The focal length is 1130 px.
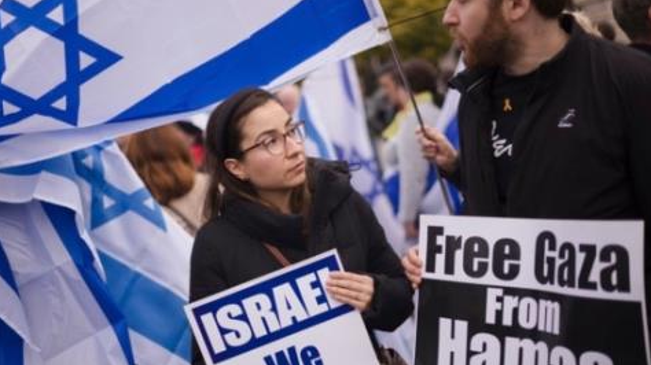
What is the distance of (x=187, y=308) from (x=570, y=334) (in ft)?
3.77

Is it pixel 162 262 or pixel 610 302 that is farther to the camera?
pixel 162 262

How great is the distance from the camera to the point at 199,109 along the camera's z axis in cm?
385

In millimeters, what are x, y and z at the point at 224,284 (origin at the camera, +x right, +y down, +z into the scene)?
(-317, 321, 3534)

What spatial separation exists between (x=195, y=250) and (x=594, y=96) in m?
1.45

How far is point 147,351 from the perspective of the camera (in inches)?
173

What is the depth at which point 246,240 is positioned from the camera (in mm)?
3575

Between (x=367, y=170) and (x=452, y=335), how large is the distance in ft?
16.8

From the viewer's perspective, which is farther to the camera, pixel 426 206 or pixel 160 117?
pixel 426 206

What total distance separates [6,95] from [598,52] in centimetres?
195

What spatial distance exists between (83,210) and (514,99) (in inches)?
81.7

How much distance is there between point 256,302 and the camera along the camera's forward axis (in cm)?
327

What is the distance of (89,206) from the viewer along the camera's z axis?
4.43 metres

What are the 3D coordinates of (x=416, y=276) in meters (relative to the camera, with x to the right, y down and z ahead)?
(0.24, 0.25, 3.01)

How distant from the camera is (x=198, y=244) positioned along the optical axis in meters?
3.61

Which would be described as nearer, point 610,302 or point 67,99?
point 610,302

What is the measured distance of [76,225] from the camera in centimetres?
405

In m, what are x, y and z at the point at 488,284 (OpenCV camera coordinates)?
(0.41, 0.26, 2.84)

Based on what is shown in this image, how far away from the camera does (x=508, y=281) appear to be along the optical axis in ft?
9.18

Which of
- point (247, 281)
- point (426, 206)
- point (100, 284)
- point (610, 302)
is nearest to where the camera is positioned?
point (610, 302)

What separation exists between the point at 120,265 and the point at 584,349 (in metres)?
2.34

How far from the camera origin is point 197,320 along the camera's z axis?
3.28 m

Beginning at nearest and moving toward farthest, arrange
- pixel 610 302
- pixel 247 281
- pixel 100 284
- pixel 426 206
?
pixel 610 302 → pixel 247 281 → pixel 100 284 → pixel 426 206
